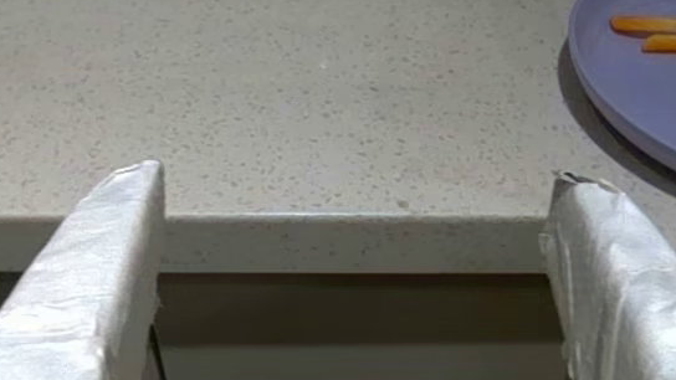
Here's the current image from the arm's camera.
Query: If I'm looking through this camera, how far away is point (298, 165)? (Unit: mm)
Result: 357 millimeters
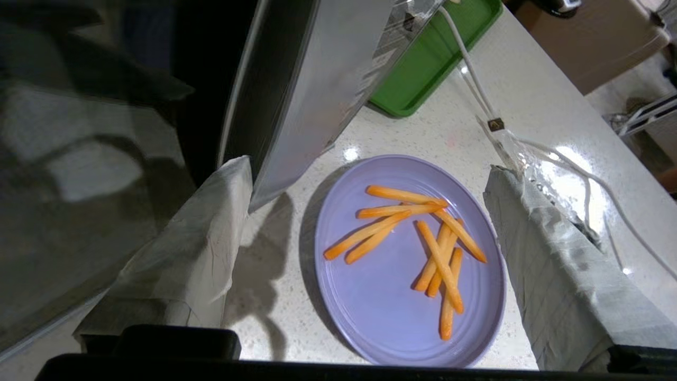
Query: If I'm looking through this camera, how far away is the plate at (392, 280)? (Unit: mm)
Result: 283 millimeters
